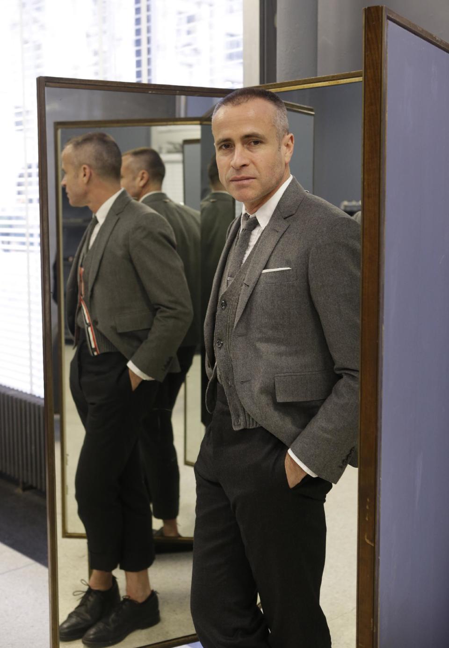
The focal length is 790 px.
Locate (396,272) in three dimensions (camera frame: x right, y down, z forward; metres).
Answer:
(0.32, -0.10, 1.46)

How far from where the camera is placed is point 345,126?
210 cm

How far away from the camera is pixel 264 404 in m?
1.75

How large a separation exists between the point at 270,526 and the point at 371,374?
533mm

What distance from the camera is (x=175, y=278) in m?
2.45

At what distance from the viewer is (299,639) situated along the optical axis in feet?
6.02

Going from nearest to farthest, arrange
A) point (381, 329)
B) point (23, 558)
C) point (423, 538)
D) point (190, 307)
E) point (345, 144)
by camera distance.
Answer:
point (381, 329) < point (423, 538) < point (345, 144) < point (190, 307) < point (23, 558)

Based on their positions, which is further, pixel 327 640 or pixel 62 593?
pixel 62 593

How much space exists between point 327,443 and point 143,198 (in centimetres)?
107

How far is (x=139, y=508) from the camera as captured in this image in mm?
2529

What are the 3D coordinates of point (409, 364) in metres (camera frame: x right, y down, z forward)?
(0.36, 0.08, 1.54)

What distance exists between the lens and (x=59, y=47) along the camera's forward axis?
3.80 meters

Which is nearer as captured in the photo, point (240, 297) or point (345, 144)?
point (240, 297)

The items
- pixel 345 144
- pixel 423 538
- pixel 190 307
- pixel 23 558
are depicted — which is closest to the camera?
pixel 423 538

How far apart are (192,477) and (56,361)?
59 cm

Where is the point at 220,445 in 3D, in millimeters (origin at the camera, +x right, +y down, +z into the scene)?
(-9, 288, 1871)

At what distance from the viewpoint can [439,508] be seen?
1.75 metres

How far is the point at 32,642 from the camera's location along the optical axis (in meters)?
2.77

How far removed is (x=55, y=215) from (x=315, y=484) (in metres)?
1.13

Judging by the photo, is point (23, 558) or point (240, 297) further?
point (23, 558)

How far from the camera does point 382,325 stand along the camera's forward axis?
143cm

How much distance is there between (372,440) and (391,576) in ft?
0.99

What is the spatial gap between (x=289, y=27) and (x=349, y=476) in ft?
5.85
